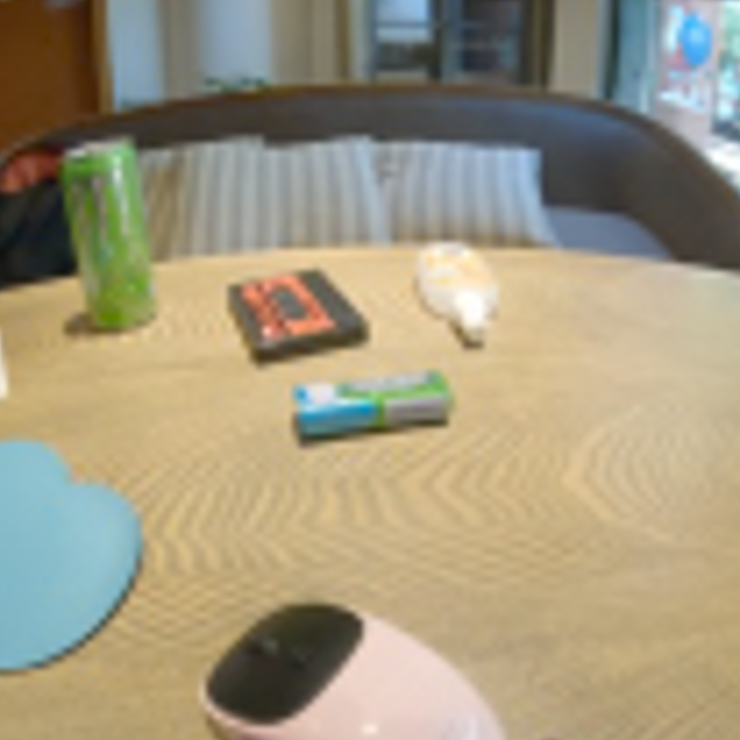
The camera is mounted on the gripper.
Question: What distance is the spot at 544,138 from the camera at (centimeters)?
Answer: 140.7 centimeters

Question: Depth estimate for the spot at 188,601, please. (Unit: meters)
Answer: 0.242 meters

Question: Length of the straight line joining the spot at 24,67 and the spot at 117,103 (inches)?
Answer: 23.4 inches

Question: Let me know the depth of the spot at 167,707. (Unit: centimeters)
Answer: 19.6 centimeters

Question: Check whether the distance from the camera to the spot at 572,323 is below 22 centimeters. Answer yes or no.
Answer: no

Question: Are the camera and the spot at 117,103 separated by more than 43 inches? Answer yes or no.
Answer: yes

